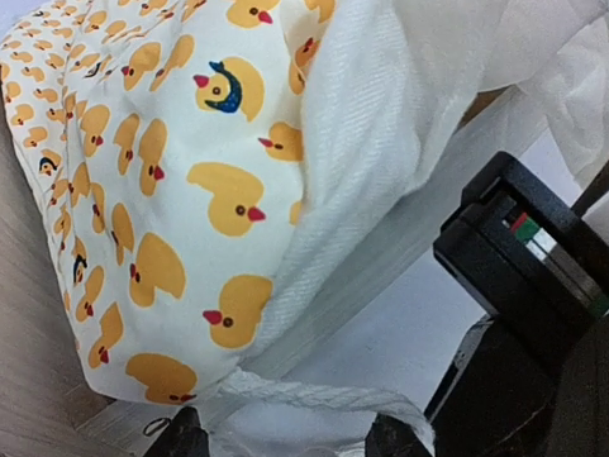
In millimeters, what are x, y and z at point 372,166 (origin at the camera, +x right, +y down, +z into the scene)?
(15, -14, 96)

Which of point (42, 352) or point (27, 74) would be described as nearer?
point (42, 352)

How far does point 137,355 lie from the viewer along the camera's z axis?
76 mm

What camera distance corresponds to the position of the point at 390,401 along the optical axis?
90mm

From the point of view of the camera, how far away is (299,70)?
0.296 feet

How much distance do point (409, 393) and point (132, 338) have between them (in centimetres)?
16.3

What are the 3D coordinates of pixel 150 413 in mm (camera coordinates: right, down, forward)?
(-42, 52, 108)

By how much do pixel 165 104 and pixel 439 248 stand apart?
6.1cm

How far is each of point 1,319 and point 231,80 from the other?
0.08 m

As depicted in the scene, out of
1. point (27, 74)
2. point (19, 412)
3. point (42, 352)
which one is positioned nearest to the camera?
point (19, 412)

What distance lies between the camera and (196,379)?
7.8 centimetres

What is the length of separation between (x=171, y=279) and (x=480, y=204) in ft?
0.20

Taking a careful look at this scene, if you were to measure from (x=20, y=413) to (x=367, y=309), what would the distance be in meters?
0.19

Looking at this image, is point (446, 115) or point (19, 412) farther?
point (446, 115)

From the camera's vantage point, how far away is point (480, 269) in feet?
0.27

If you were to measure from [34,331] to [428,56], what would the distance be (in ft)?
0.43

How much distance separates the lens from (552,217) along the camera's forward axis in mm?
78

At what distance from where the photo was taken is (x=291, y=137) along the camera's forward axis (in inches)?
3.39

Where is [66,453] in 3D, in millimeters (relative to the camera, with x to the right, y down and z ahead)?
(-54, 52, 80)

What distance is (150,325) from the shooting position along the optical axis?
0.07 metres

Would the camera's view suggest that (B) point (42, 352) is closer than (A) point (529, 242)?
No

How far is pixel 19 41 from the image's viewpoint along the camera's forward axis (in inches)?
8.69

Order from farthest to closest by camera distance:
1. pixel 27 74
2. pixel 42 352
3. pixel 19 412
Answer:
pixel 27 74 > pixel 42 352 > pixel 19 412
